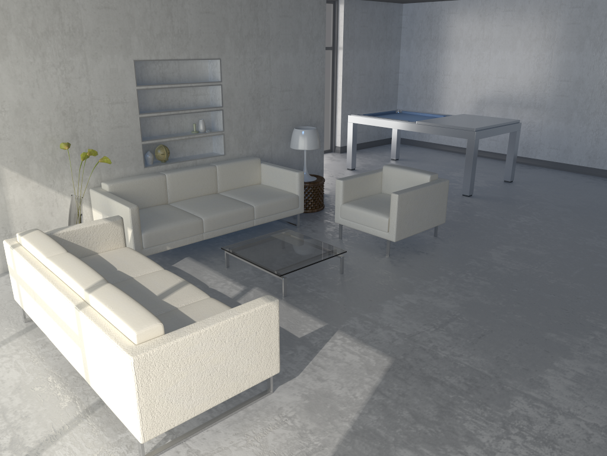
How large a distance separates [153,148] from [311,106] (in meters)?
2.01

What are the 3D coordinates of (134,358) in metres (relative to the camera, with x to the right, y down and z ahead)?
(-0.70, 0.54, 2.17)

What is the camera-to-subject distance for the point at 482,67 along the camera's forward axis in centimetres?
861

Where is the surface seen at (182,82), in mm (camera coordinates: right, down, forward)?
(-1207, -1450, 5258)

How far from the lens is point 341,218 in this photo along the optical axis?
5.09 meters

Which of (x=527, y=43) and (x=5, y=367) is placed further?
(x=527, y=43)

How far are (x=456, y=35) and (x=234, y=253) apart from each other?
6.47 metres

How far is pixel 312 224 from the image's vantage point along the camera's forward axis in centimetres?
561

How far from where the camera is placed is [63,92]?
4376 mm

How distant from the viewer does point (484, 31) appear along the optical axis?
845cm

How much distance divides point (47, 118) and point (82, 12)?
91 centimetres

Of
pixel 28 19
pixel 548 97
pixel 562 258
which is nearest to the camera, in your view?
pixel 28 19

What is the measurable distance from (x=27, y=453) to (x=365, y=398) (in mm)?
1679

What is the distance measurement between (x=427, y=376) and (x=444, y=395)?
0.60 feet

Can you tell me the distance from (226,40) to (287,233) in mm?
2108

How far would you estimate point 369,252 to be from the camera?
4863mm

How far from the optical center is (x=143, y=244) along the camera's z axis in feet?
14.1

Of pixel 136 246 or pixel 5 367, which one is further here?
pixel 136 246

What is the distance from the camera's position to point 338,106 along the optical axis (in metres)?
9.05

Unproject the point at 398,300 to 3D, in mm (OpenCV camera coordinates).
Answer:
(711, 541, 3951)

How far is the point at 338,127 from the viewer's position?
30.0ft

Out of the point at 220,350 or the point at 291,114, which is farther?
the point at 291,114

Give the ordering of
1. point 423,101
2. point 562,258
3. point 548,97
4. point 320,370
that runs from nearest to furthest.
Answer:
point 320,370 < point 562,258 < point 548,97 < point 423,101
